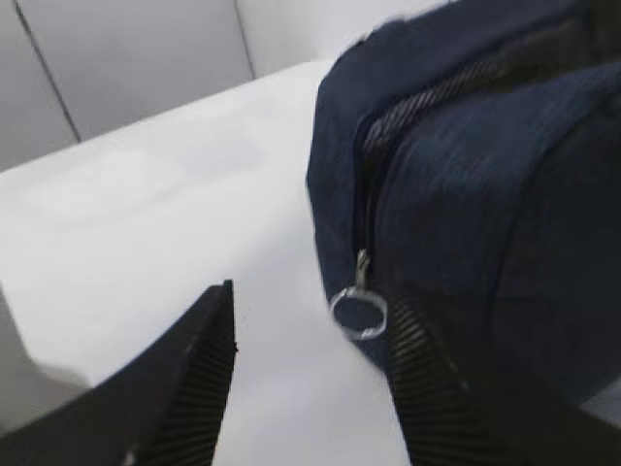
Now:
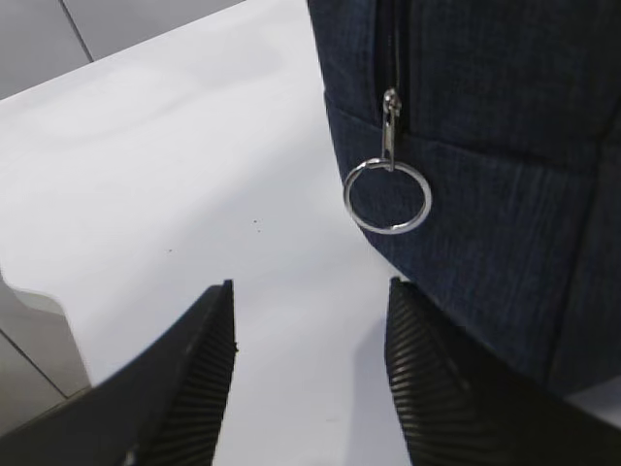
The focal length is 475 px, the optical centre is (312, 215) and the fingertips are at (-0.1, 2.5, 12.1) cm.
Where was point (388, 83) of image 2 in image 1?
[361, 245]
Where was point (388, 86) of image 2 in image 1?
[361, 247]
